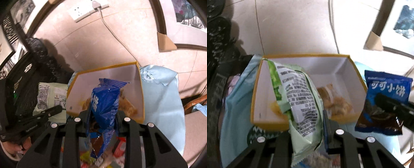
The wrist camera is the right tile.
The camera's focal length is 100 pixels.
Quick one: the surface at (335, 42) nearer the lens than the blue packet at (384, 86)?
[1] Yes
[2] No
[2]
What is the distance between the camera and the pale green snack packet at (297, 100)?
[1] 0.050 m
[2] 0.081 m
[2]
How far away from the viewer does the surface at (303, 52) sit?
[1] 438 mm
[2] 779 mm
[1]
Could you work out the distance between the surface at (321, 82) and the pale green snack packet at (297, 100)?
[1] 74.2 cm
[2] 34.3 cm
[2]
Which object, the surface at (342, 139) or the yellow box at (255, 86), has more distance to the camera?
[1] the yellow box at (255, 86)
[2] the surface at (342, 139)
[1]
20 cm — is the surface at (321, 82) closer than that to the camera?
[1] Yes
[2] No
[2]
